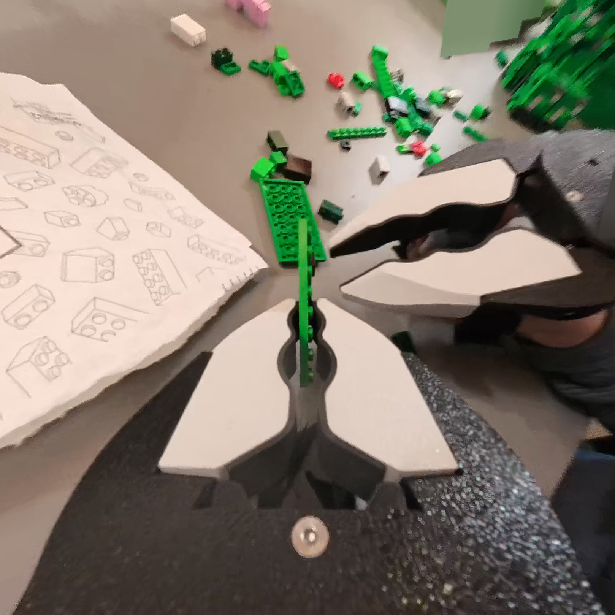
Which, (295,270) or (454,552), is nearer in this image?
(454,552)

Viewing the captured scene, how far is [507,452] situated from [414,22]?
0.55 metres

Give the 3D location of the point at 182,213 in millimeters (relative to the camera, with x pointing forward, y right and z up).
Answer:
(173, -69, 52)

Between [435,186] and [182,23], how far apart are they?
24.4 centimetres

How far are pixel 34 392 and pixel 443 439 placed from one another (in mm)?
124

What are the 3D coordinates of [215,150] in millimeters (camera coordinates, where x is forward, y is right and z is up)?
(215, -63, 106)

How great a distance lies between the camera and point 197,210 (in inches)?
7.12

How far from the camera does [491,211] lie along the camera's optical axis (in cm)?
14.2

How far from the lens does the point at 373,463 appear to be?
63 mm

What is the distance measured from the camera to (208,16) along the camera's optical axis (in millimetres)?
275

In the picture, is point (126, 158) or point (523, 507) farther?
point (126, 158)

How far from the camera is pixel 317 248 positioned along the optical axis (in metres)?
0.20

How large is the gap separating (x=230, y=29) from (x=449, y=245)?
0.899ft

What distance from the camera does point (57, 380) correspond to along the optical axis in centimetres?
10.1

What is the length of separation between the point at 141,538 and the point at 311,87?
1.091 feet

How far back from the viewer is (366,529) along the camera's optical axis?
4.9 cm

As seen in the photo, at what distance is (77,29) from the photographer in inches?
8.60

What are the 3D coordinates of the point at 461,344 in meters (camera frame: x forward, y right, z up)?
(0.217, 0.110, -0.027)

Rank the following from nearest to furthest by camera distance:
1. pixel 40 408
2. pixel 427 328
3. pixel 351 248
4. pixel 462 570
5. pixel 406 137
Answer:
pixel 462 570
pixel 40 408
pixel 351 248
pixel 427 328
pixel 406 137

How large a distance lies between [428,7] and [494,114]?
0.692 feet

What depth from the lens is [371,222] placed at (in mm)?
140

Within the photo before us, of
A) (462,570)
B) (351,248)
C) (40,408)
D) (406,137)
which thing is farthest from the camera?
(406,137)

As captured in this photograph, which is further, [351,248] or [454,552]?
[351,248]
